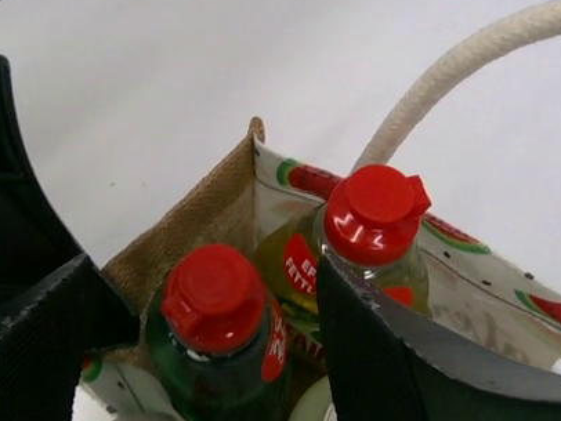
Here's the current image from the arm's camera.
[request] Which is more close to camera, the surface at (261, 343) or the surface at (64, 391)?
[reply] The surface at (64, 391) is closer.
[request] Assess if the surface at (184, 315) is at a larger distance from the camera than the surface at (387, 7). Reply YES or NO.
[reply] NO.
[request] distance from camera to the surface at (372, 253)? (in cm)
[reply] Estimated at 16.7 cm.
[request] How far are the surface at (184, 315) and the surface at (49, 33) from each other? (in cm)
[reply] roughly 42.8 cm
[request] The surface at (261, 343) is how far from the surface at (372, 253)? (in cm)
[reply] ~4.3 cm
